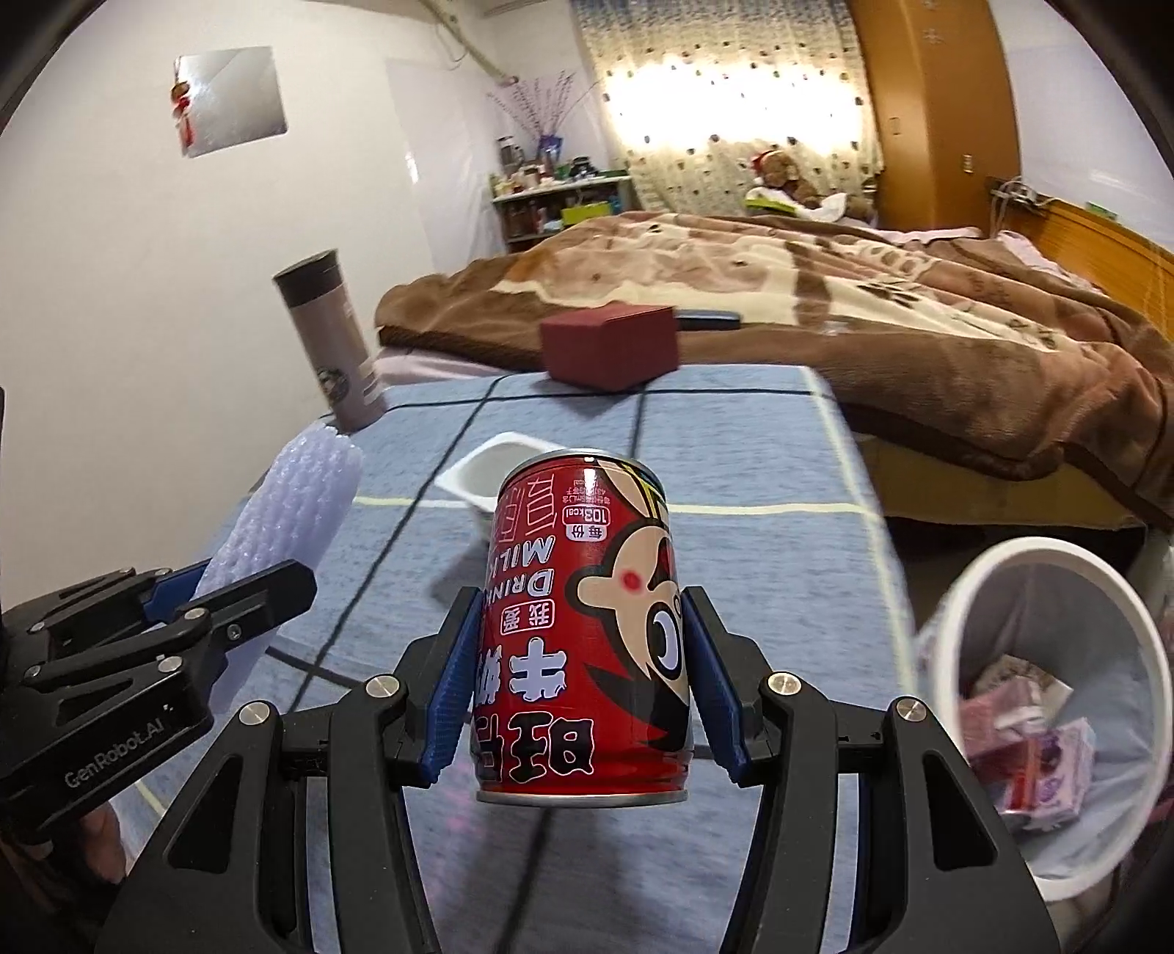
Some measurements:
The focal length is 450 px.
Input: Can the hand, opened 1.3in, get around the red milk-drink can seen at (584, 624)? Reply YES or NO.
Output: NO
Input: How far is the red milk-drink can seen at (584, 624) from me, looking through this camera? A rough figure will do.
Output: 0.09m
